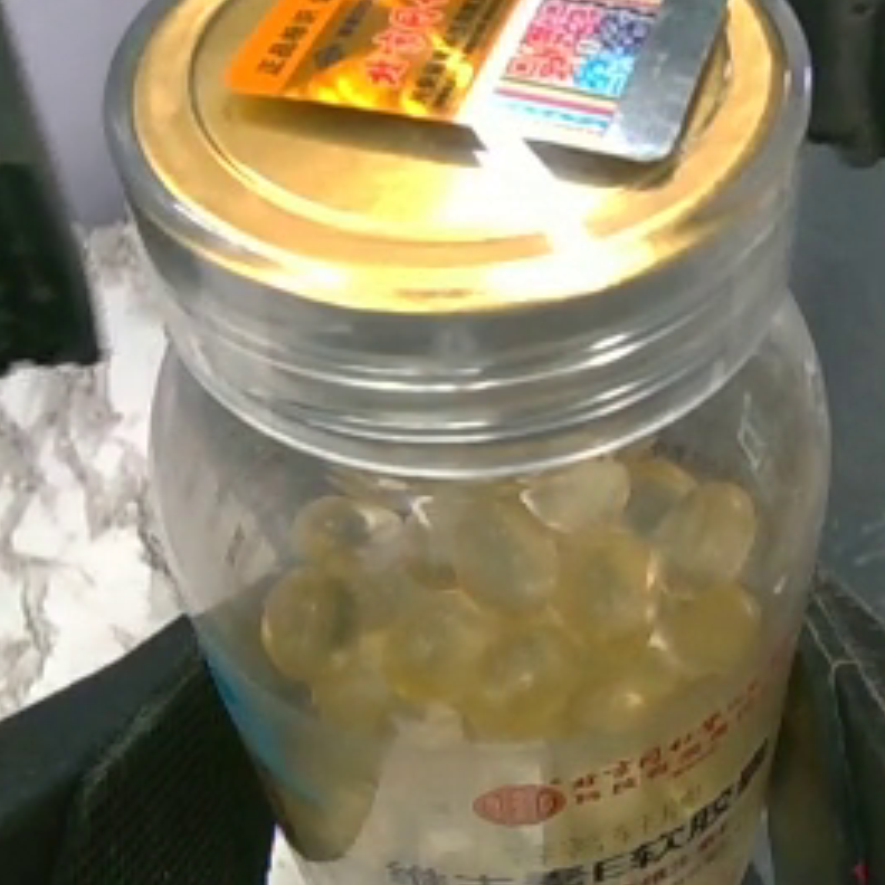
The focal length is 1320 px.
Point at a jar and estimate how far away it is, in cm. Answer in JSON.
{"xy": [487, 444], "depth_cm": 7.2}
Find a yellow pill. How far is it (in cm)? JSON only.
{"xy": [709, 534], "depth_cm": 8.6}
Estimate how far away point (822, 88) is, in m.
0.09
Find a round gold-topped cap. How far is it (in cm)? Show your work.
Location: (330, 206)
Edges: (129, 103), (799, 103)
Size in the image = 799 - 129 = 670 px
True size: about 3.7 cm
Depth = focal length * true size / size in the image = 1320 * 3.7 / 670 = 7.3 cm
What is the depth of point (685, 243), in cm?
6.7
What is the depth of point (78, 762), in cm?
8.7
